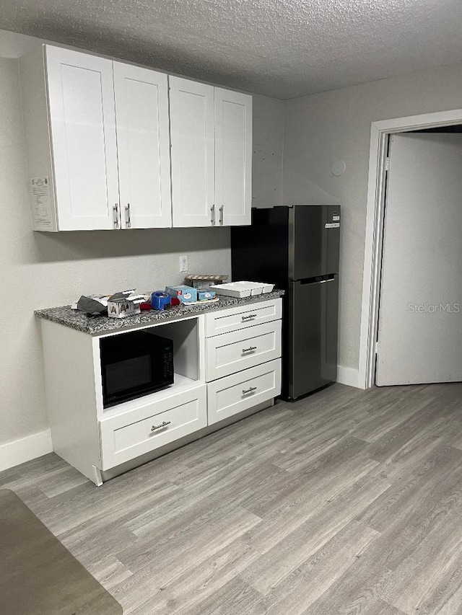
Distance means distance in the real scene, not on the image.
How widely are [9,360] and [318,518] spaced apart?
75.9 inches

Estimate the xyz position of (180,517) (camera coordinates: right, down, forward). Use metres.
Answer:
(-0.25, 1.04, 2.40)

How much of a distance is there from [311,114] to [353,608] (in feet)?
11.8

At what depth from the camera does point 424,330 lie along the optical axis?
4.06m

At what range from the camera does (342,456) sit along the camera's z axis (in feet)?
9.70

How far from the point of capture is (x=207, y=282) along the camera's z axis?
3568mm

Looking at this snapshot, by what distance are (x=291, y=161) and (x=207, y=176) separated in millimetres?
1337

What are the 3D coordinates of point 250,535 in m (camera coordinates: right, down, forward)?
(0.09, 1.06, 2.26)

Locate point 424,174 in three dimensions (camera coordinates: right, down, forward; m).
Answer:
(1.51, -1.04, 3.80)

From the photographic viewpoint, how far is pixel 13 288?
278cm

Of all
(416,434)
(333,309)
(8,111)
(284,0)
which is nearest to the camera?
(284,0)

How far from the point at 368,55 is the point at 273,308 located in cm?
176

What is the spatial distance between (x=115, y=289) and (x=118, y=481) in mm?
1230

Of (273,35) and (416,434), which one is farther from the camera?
(416,434)

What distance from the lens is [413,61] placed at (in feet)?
10.4

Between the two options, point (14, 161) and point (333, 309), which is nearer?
point (14, 161)

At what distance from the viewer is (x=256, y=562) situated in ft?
6.82

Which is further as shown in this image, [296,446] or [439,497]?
[296,446]

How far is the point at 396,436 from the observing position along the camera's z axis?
321cm

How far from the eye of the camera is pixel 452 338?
414 cm

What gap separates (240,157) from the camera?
3473 millimetres

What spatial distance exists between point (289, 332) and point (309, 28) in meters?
1.99

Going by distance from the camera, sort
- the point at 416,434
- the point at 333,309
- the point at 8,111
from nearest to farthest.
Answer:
the point at 8,111 → the point at 416,434 → the point at 333,309
